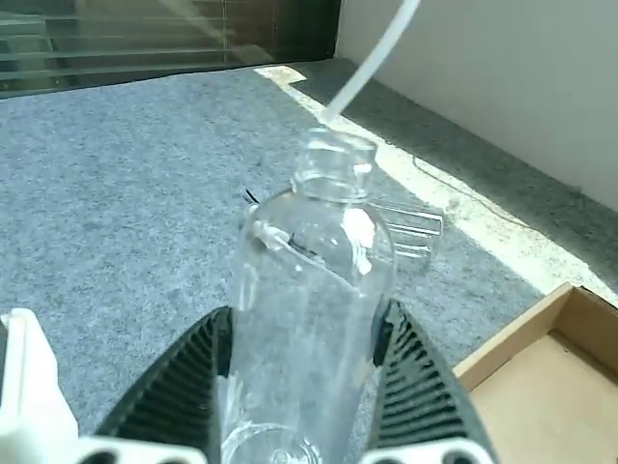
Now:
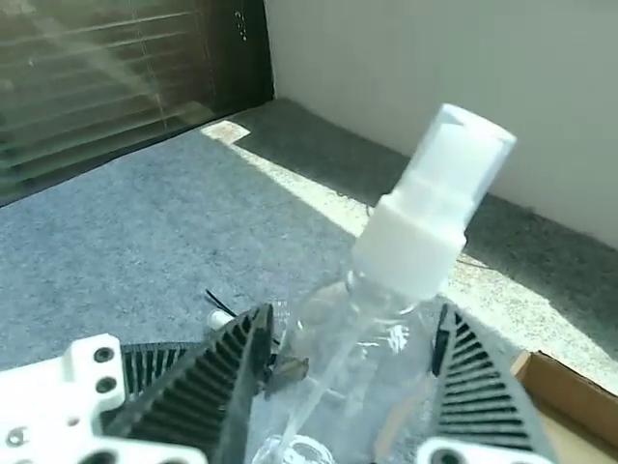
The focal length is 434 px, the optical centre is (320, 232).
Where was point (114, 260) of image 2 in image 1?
[159, 152]
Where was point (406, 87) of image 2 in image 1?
[474, 52]
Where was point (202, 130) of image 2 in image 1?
[259, 69]
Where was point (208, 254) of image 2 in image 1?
[251, 164]
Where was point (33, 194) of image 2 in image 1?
[89, 88]
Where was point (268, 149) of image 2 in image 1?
[322, 95]
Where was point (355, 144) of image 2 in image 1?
[409, 107]
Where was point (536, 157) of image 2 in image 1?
[595, 133]
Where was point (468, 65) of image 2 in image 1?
[544, 32]
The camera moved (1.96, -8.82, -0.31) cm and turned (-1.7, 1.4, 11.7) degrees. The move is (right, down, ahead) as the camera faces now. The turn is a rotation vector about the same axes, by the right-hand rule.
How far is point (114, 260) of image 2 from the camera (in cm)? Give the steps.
In image 1: (159, 152)
Lens distortion: small
With the camera's turn undone = (159, 152) rotated by (1.7, -1.4, -11.7) degrees = (132, 174)
Disparity in y = 174 − 260 = -86 px
Pixels from centre = 174 − 232 = -58 px
Depth = (focal length × move down − pixels from centre × move ahead) / disparity = (434 × (-8.82) − (-58) × (-0.31)) / (-86) = (-3827.88 − 17.98) / (-86) = -3845.86 / (-86) = 44.7 cm
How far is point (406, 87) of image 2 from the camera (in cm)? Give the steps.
In image 1: (474, 52)
Lens distortion: small
With the camera's turn undone = (474, 52) rotated by (1.7, -1.4, -11.7) degrees = (423, 11)
Disparity in y = 11 − 87 = -76 px
Pixels from centre = 11 − 232 = -221 px
Depth = (focal length × move down − pixels from centre × move ahead) / disparity = (434 × (-8.82) − (-221) × (-0.31)) / (-76) = (-3827.88 − 68.51) / (-76) = -3896.39 / (-76) = 51.3 cm
